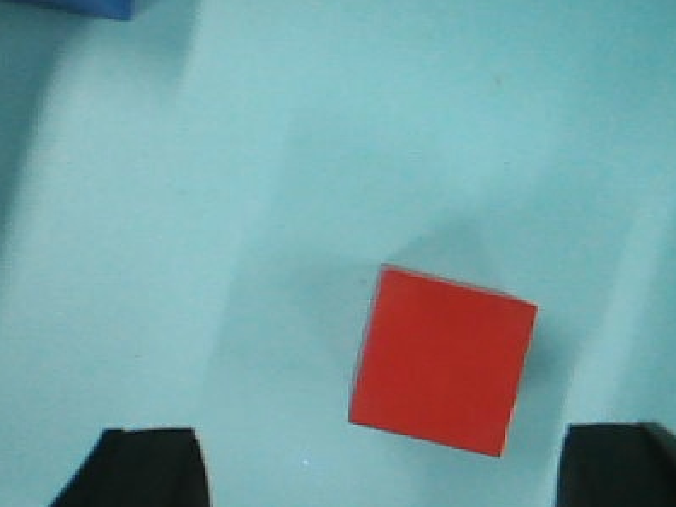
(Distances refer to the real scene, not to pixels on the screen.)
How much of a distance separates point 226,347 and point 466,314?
76 mm

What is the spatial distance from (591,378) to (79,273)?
141mm

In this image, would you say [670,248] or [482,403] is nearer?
[482,403]

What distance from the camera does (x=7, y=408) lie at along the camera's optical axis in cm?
23.0

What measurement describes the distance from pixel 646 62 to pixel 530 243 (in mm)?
57

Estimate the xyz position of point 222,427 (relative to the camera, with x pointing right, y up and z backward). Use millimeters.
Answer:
(-31, -47, -229)

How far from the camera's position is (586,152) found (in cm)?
22.5

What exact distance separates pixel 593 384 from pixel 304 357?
0.08m

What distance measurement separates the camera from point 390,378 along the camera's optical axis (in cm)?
18.2

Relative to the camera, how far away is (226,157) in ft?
0.75

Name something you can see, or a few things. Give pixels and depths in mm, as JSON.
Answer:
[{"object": "red cube", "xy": [441, 361], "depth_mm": 182}]

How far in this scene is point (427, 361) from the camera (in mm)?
182

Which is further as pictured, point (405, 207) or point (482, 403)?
point (405, 207)

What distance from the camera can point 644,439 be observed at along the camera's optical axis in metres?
0.10

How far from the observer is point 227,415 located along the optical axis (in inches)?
9.01

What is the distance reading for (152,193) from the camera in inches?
9.01

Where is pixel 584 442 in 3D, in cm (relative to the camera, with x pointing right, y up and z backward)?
(3.1, -2.4, -10.5)
